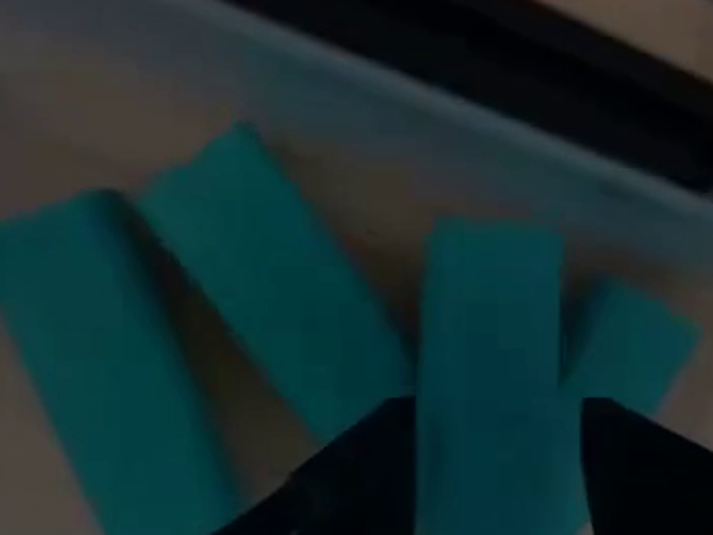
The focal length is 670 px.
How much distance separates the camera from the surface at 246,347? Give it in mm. roughly 126 mm
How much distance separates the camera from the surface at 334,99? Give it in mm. roughly 135 mm
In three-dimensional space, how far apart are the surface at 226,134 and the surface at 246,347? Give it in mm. roughly 39 mm
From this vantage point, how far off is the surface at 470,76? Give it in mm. roughly 126 mm
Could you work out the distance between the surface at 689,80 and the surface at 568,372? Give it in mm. roughly 62 mm
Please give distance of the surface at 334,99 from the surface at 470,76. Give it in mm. roughly 27 mm
